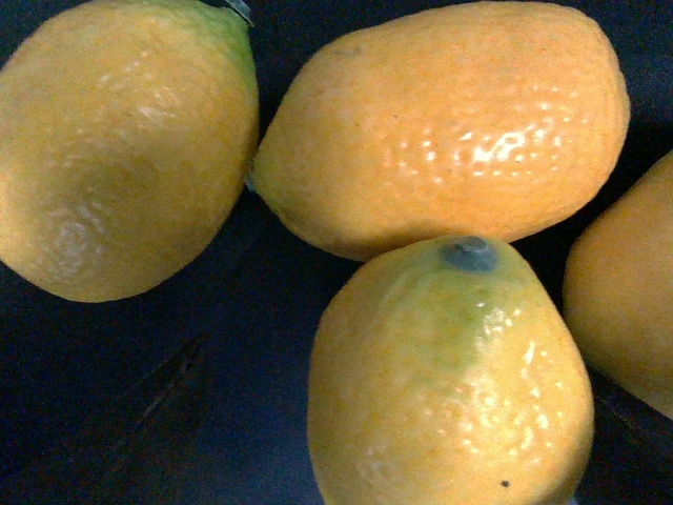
how far to the deeper-orange fruit located at (442, 126) from gripper tips in each direction
Give it in cm. Just the number. Use signs: + is left and up and forward.
(-1.1, 5.3, -0.1)
Tell me how far the end effector's fingertips are from the lemon located at (453, 389). Give it in cm. Just the number.
4.1
